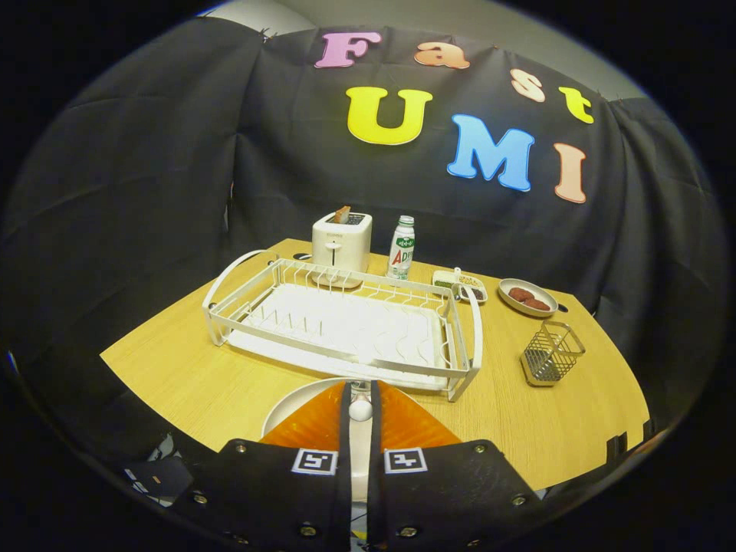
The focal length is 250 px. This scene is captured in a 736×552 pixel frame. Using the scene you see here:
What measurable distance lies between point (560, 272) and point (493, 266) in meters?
0.17

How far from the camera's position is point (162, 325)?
0.21 meters

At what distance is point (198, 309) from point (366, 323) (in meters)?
0.20

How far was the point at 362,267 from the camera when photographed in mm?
319

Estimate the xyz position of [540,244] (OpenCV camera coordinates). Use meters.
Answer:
(0.369, -0.080, 0.443)

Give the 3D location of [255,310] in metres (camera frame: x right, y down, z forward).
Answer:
(-0.122, 0.043, 0.253)

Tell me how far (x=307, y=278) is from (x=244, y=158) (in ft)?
1.29

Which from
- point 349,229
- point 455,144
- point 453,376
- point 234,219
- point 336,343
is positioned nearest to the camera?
point 453,376

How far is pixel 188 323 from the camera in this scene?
0.728ft

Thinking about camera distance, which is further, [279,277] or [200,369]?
[279,277]

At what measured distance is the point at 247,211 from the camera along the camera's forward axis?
525 mm

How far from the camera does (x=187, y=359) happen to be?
0.17m

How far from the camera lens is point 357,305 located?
0.948 feet

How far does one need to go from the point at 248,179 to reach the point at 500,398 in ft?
2.04

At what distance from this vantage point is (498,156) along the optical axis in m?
0.41

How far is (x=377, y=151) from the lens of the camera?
45.4 centimetres

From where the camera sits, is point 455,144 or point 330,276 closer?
point 330,276
